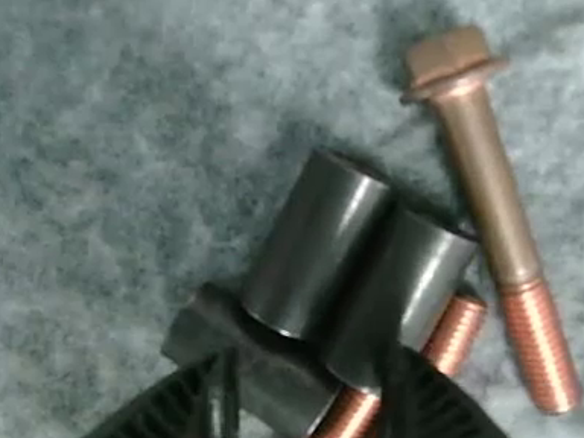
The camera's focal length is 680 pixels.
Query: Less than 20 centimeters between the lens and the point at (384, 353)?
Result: yes
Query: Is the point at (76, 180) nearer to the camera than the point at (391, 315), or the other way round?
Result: point at (391, 315)
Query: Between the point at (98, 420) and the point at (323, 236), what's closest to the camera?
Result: point at (323, 236)
